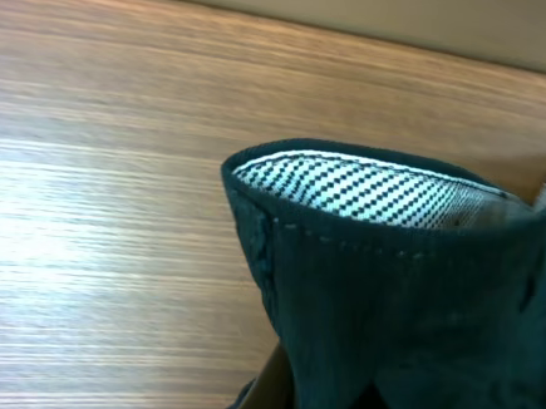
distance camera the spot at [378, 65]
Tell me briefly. The spot at [378, 65] sits about 26.8 cm away.
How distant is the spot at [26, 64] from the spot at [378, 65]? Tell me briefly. I get 22.0 cm.
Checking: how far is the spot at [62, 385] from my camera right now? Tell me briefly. About 24.1 cm.
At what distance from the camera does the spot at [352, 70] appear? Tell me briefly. The spot at [352, 70] sits about 26.8 cm away.
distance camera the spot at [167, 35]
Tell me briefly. Roughly 26.8 cm from the viewpoint.
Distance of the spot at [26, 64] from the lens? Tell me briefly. The spot at [26, 64] sits about 26.3 cm away.
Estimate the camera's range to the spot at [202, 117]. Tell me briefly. Around 26.2 cm.
